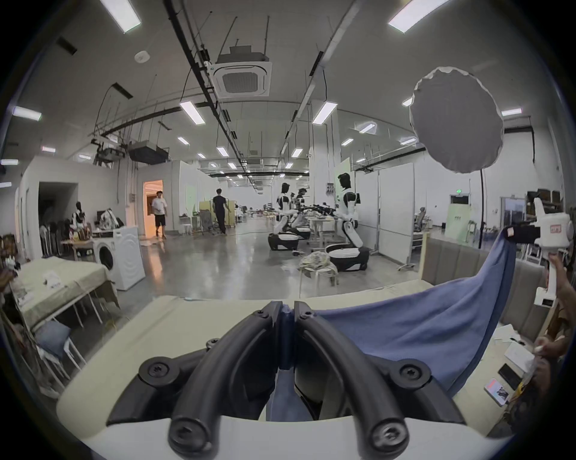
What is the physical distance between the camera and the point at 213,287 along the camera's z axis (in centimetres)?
211.5

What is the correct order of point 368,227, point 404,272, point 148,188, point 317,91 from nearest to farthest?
point 404,272
point 368,227
point 317,91
point 148,188

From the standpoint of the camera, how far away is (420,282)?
101.4cm

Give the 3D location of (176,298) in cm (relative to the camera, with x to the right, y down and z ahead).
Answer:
(-73.0, 44.3, 90.8)

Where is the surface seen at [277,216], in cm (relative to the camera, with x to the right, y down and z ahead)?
(-26.7, -34.7, 408.1)

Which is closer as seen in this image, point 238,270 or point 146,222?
point 238,270

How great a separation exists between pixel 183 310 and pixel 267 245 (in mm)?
3774

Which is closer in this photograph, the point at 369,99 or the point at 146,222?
the point at 369,99

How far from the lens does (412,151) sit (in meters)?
6.21

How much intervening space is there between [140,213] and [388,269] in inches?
341.96

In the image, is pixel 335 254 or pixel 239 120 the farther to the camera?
pixel 239 120

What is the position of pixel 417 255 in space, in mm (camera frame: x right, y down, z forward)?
(2869, 561, 3065)

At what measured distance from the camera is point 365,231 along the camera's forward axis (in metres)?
3.80

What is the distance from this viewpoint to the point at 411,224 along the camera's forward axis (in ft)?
7.60

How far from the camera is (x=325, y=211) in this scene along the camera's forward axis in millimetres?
2405

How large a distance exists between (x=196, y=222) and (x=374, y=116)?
905.4cm

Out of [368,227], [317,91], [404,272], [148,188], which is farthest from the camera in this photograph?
[148,188]

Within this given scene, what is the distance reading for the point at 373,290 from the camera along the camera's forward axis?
1.04 meters

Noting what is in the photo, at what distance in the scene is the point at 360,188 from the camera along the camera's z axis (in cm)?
393.6

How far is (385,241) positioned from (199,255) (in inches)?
160.19

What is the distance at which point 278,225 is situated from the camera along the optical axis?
396.7 cm

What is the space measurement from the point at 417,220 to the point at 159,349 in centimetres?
615.8

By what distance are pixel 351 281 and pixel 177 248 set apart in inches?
175.44
